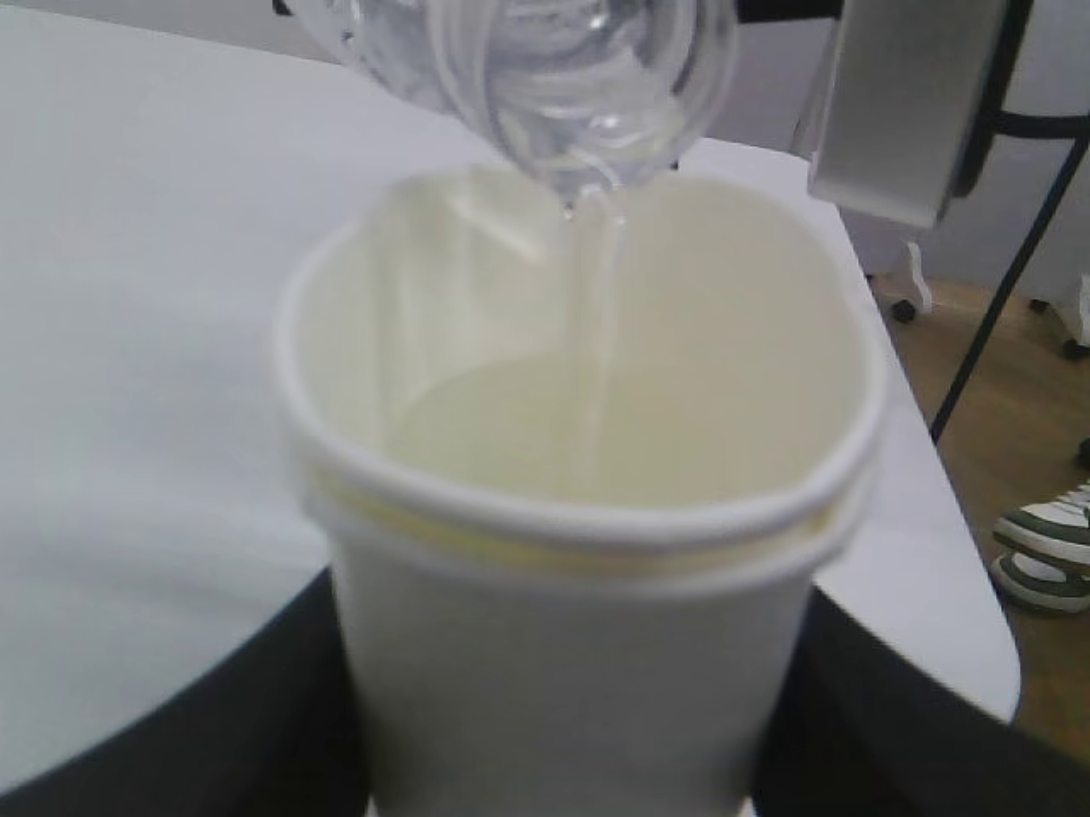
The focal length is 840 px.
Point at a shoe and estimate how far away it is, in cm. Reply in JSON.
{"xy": [1039, 586], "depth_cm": 115.7}
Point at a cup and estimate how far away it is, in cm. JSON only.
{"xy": [489, 705], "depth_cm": 7.7}
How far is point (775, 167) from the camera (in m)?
0.48
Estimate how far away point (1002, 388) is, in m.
1.60
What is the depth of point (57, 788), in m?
0.06
